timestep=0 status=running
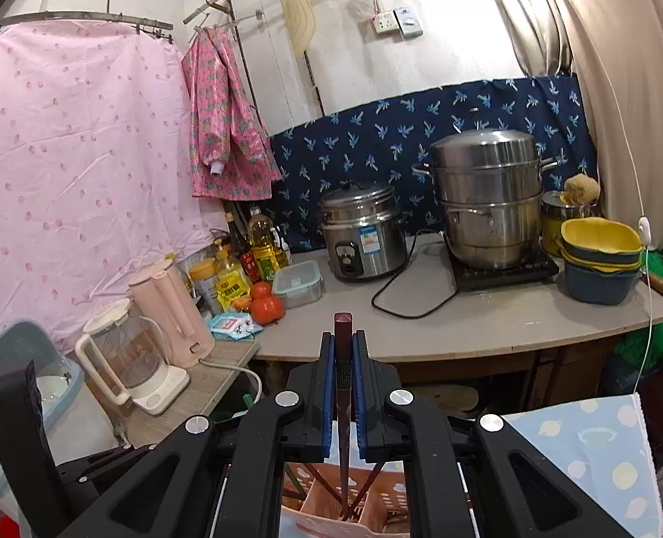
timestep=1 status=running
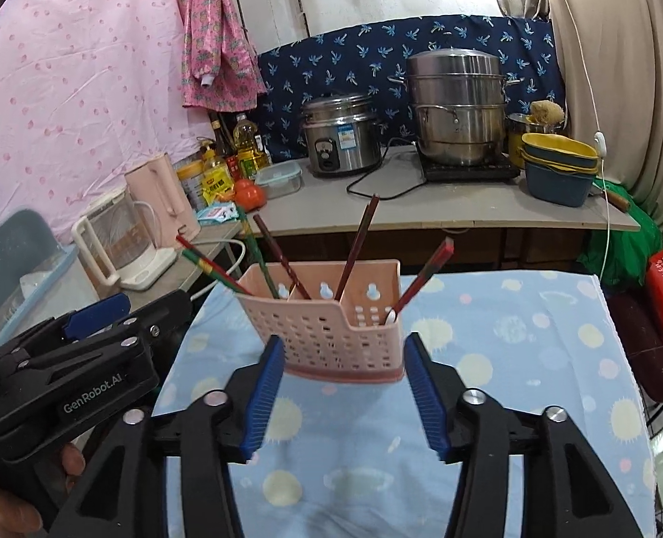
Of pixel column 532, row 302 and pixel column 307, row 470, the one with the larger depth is pixel column 532, row 302.
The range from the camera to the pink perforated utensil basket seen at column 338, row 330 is 302 mm.
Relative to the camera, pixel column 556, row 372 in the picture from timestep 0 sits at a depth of 581 mm.
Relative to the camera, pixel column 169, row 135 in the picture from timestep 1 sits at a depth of 902 mm.
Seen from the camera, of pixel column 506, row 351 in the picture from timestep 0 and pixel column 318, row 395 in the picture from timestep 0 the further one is pixel column 506, row 351 in the picture from timestep 0.
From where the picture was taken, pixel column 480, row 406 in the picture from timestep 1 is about 67 mm away.
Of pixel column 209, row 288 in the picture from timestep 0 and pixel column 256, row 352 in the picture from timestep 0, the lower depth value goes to pixel column 256, row 352 in the picture from timestep 0.
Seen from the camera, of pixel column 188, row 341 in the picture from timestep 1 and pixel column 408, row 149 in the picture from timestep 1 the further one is pixel column 408, row 149 in the picture from timestep 1.
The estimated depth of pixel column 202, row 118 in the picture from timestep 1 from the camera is 988 mm.
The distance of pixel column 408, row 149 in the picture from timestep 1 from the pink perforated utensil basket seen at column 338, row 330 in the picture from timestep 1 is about 989 mm.
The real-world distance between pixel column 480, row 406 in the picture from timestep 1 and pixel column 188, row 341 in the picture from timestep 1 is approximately 529 mm.
